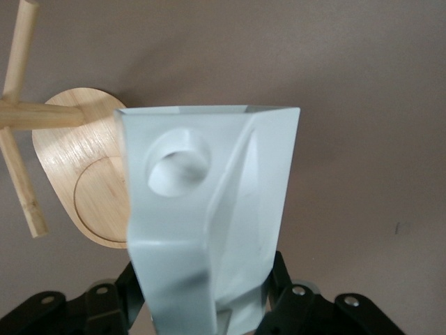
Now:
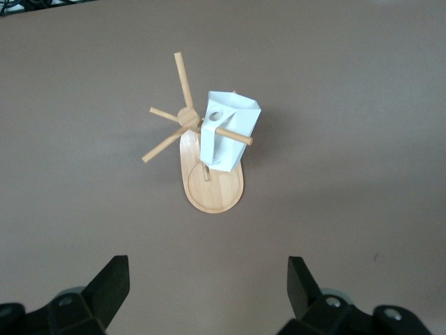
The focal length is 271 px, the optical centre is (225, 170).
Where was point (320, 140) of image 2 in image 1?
[274, 77]
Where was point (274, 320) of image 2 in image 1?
out of view
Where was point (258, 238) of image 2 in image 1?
hidden
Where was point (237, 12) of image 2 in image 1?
out of view
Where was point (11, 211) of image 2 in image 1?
out of view
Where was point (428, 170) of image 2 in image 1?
out of view
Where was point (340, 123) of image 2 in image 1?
[299, 39]
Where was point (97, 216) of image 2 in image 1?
out of view
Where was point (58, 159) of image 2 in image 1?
out of view
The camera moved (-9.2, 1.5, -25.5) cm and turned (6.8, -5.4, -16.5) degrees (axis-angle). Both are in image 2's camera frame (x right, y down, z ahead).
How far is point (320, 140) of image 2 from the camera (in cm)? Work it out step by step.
Same point in image 1: (274, 77)
Lens distortion: small
With the camera's turn undone = (274, 77) rotated by (-6.8, 5.4, 16.5) degrees = (319, 130)
Parallax in y = 130 − 140 = -10 px
Pixels from centre = 130 − 170 = -40 px
Depth = (focal length × move down − pixels from centre × move ahead) / parallax = (271 × 1.5 − (-40) × (-25.5)) / (-10) = (406.5 − 1020) / (-10) = -613.5 / (-10) = 61.4 cm
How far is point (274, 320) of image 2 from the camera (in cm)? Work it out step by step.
Same point in image 1: out of view, so can't triangulate
Estimated depth ≈ 65.8 cm
